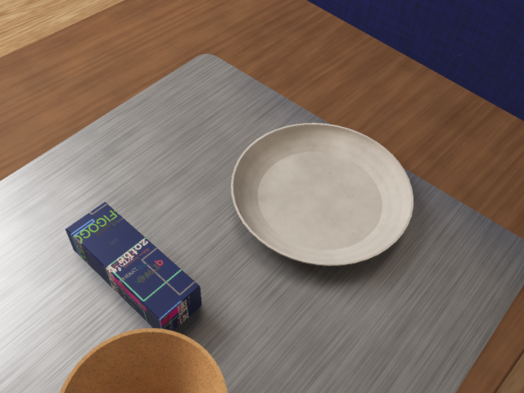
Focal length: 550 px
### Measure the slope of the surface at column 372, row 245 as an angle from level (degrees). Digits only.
28

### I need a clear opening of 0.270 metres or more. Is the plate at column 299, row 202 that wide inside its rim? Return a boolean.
False

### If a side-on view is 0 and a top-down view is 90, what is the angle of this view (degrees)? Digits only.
51

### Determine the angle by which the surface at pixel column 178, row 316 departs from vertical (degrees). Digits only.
0

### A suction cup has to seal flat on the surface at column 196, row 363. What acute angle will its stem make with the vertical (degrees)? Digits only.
61

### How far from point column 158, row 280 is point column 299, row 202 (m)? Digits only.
0.160

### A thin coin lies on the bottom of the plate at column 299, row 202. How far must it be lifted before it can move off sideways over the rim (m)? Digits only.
0.016

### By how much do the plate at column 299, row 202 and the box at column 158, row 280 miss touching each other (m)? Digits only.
0.071

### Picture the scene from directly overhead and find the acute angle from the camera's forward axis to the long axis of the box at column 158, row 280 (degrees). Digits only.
51

